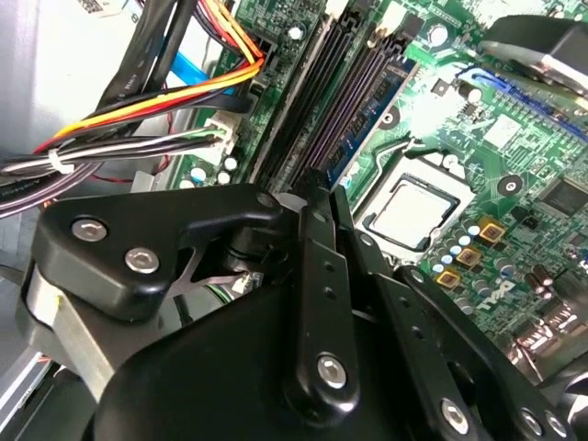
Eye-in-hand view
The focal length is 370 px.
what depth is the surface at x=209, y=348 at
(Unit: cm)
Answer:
6.7 centimetres
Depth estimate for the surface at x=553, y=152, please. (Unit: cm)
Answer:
17.5 centimetres
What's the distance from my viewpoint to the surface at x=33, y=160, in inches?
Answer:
5.0 inches
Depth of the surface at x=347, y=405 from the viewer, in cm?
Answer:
6.2 centimetres
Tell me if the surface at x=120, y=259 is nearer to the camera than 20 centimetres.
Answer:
yes
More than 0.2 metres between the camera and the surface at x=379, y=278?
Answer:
no
